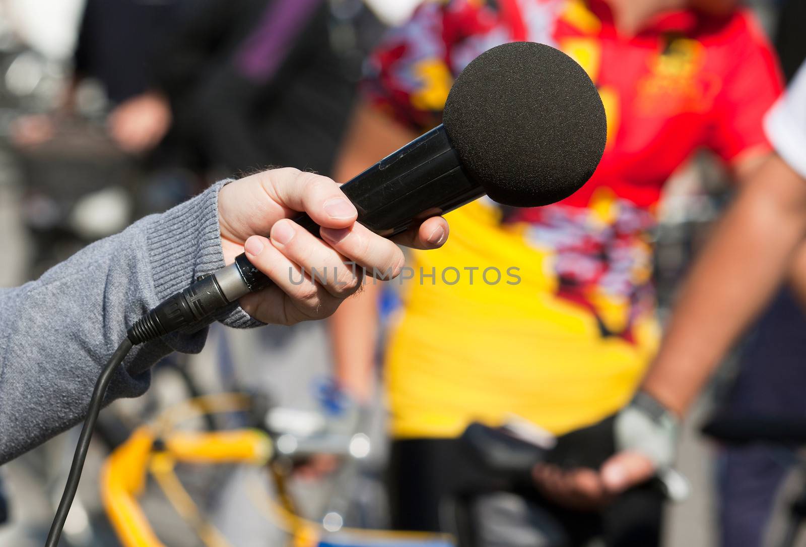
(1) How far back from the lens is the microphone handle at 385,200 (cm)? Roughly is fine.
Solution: 56 centimetres
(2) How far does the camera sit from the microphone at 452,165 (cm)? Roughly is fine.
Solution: 55 centimetres
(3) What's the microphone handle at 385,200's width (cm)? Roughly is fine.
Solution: 3 centimetres
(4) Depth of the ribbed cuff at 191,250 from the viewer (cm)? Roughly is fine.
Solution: 59 centimetres
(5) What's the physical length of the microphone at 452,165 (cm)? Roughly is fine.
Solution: 24 centimetres
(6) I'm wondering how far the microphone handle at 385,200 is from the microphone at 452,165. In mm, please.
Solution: 34 millimetres
